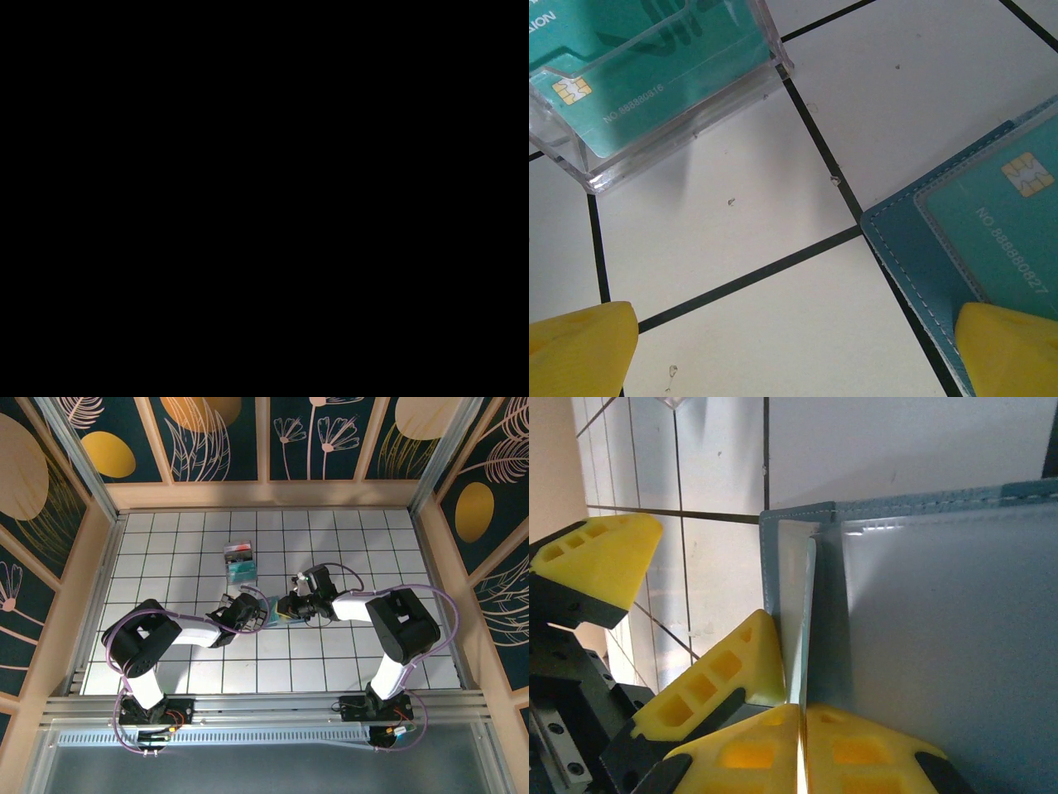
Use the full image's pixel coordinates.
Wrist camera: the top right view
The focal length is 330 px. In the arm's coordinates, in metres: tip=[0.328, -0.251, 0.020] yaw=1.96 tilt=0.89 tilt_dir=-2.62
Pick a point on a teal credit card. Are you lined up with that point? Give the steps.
Teal credit card: pixel (1001, 219)
Spot straight below the gripper: (803, 322)
Error right in the image ≈ 0.062 m
Error up in the image ≈ 0.028 m
Image right, in the arm's axes = (cos(yaw), sin(yaw)) = (cos(1.96), sin(1.96)) = (-0.379, 0.925)
Image up, in the arm's axes = (-sin(yaw), cos(yaw)) = (-0.925, -0.379)
Move = error right × image right + error up × image up = 0.062 × (-0.379, 0.925) + 0.028 × (-0.925, -0.379) = (-0.049, 0.047) m
Goal = tip + move = (0.328, -0.251) + (-0.049, 0.047) = (0.279, -0.204) m
Distance to move = √((-0.049)² + 0.047²) = 0.068 m
Lined up (within 0.02 m)? 0.068 ≥ 0.02, so no
